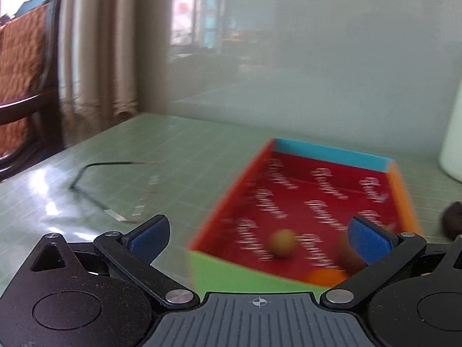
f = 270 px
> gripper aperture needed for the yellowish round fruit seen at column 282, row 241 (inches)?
The breadth of the yellowish round fruit seen at column 282, row 241 is about 1 inch.
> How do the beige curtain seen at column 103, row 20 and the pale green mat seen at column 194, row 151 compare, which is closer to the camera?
Of the beige curtain seen at column 103, row 20 and the pale green mat seen at column 194, row 151, the lower depth value goes to the pale green mat.
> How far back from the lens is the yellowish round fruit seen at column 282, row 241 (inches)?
Looking through the camera, the yellowish round fruit seen at column 282, row 241 is about 9 inches away.
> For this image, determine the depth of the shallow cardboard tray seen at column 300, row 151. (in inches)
The distance from the camera to the shallow cardboard tray seen at column 300, row 151 is 14 inches.
